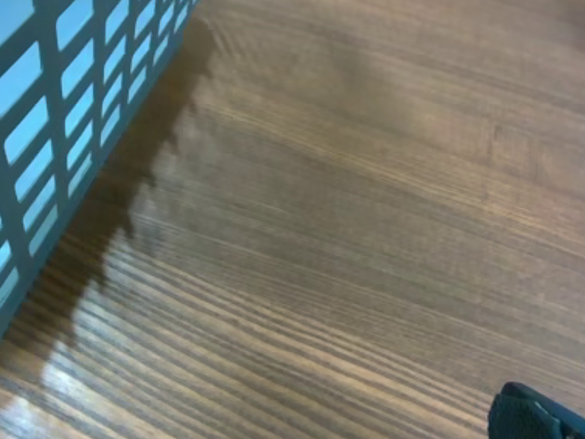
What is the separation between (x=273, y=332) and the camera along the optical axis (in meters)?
0.28

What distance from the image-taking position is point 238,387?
25.5 centimetres

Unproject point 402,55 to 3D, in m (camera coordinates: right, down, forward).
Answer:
(0.092, -0.140, 0.448)

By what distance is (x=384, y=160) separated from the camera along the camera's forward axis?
1.212 ft

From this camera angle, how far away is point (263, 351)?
268 millimetres

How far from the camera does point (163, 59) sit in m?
0.33

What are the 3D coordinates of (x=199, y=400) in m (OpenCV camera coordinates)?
(-0.047, 0.091, 0.246)

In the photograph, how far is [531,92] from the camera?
1.486 feet

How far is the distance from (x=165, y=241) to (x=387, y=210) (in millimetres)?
147

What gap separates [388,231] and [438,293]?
0.05 m

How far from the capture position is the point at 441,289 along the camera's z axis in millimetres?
316

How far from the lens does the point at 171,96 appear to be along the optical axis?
36.2 cm

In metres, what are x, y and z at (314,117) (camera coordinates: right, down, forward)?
(0.015, -0.076, 0.380)

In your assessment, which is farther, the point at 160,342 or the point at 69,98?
the point at 160,342

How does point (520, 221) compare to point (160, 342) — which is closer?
point (160, 342)

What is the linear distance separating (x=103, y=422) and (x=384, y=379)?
0.15m

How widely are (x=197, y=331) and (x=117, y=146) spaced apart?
14.0 centimetres

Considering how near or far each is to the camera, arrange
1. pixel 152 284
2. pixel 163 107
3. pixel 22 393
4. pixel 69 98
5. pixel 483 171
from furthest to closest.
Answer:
1. pixel 483 171
2. pixel 163 107
3. pixel 152 284
4. pixel 22 393
5. pixel 69 98

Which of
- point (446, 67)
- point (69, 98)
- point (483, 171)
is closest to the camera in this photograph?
point (69, 98)

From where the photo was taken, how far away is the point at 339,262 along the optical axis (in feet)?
1.02

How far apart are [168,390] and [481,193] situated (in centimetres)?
25.3

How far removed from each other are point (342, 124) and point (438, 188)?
3.25 inches

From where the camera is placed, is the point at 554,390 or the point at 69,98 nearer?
the point at 69,98
